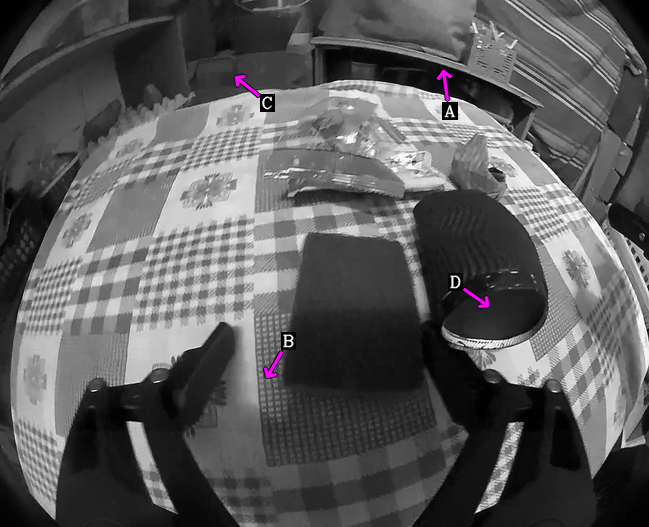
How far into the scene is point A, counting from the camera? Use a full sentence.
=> Judging by eye, point A is 64.7 centimeters from the camera.
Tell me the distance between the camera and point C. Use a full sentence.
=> The range from the camera to point C is 49.3 centimeters.
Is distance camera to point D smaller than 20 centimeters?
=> Yep.
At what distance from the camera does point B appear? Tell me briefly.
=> Measured from the camera, point B is 10.3 centimeters away.
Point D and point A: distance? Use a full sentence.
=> Point A lies at a distance from point D of about 97.2 centimeters.
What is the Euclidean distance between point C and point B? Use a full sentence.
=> Point C and point B sit about 68.0 centimeters from each other.
